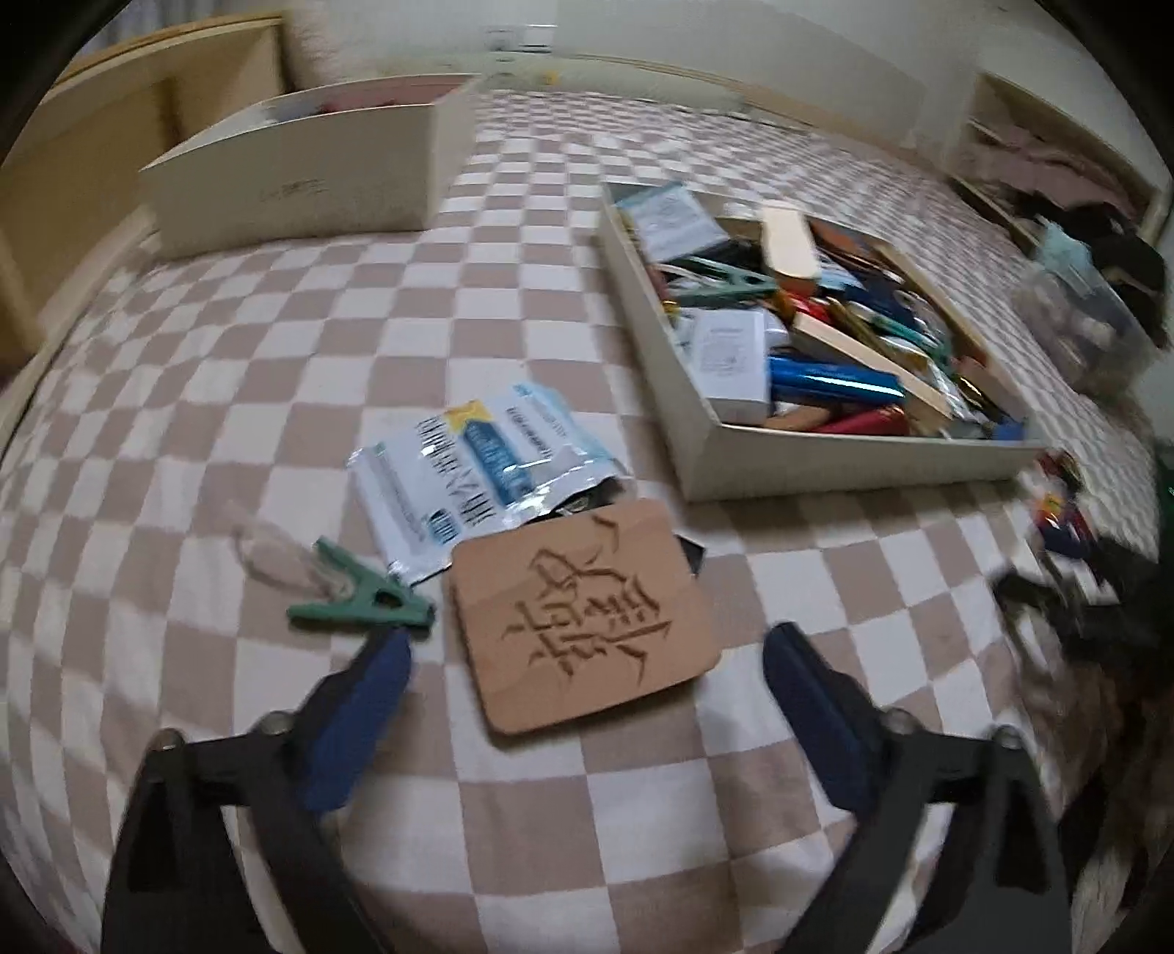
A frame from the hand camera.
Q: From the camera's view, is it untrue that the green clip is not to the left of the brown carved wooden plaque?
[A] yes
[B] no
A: A
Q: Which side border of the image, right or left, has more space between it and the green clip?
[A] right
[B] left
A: A
